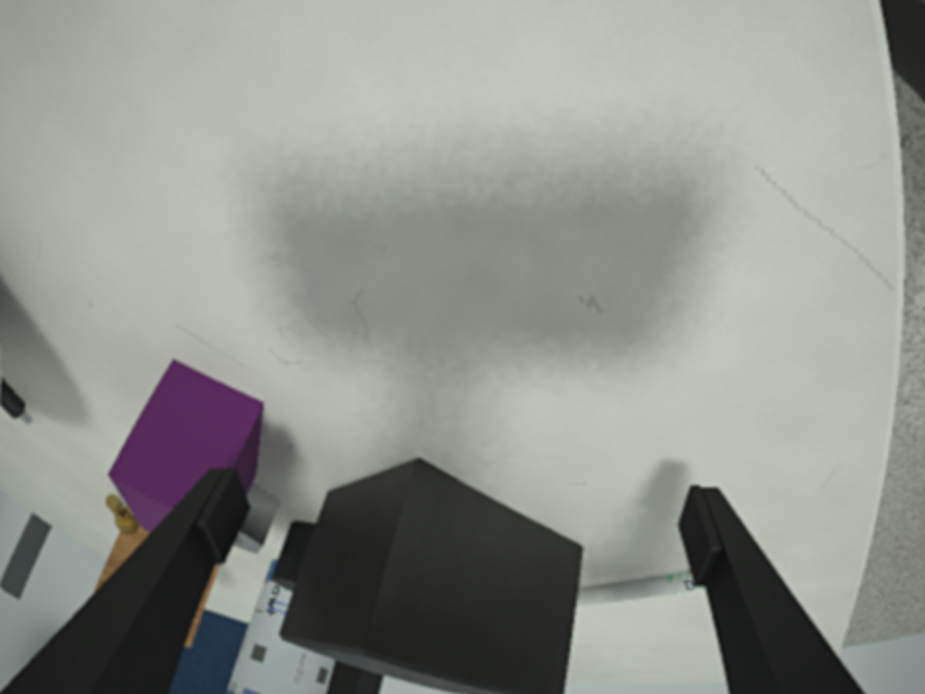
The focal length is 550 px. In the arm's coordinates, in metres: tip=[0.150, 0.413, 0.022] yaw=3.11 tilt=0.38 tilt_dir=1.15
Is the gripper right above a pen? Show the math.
Pen: pixel (636, 589)
Where the gripper would land: (477, 418)
Error right in the picture ≈ 0.059 m
Error up in the picture ≈ -0.102 m
Picture right, in the arm's axes = (cos(yaw), sin(yaw)) = (cos(3.11), sin(3.11)) = (-1.000, 0.032)
Picture up, in the arm's axes = (-sin(yaw), cos(yaw)) = (-0.032, -1.000)
Move = error right × picture right + error up × picture up = 0.059 × (-1.000, 0.032) + (-0.102) × (-0.032, -1.000) = (-0.056, 0.104) m
New position = tip + move = (0.150, 0.413) + (-0.056, 0.104) = (0.094, 0.517) m
Distance to move = √((-0.056)² + 0.104²) = 0.118 m
Lined up (within 0.02 m)? 0.118 ≥ 0.02, so no
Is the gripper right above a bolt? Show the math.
Bolt: pixel (122, 515)
Where the gripper would land: (477, 418)
Error right in the picture ≈ -0.241 m
Error up in the picture ≈ -0.188 m
Picture right, in the arm's axes = (cos(yaw), sin(yaw)) = (cos(3.11), sin(3.11)) = (-1.000, 0.032)
Picture up, in the arm's axes = (-sin(yaw), cos(yaw)) = (-0.032, -1.000)
Move = error right × picture right + error up × picture up = -0.241 × (-1.000, 0.032) + (-0.188) × (-0.032, -1.000) = (0.247, 0.180) m
New position = tip + move = (0.150, 0.413) + (0.247, 0.180) = (0.397, 0.593) m
Distance to move = √(0.247² + 0.180²) = 0.306 m
Lined up (within 0.02 m)? 0.306 ≥ 0.02, so no
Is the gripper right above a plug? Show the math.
Plug: pixel (12, 403)
Where the gripper would land: (477, 418)
Error right in the picture ≈ -0.244 m
Error up in the picture ≈ -0.070 m (measured in the arm's xy plane; from this camera angle, the point appears above the landing spot)
Picture right, in the arm's axes = (cos(yaw), sin(yaw)) = (cos(3.11), sin(3.11)) = (-1.000, 0.032)
Picture up, in the arm's axes = (-sin(yaw), cos(yaw)) = (-0.032, -1.000)
Move = error right × picture right + error up × picture up = -0.244 × (-1.000, 0.032) + (-0.070) × (-0.032, -1.000) = (0.246, 0.062) m
New position = tip + move = (0.150, 0.413) + (0.246, 0.062) = (0.396, 0.475) m
Distance to move = √(0.246² + 0.062²) = 0.254 m
Lined up (within 0.02 m)? 0.254 ≥ 0.02, so no
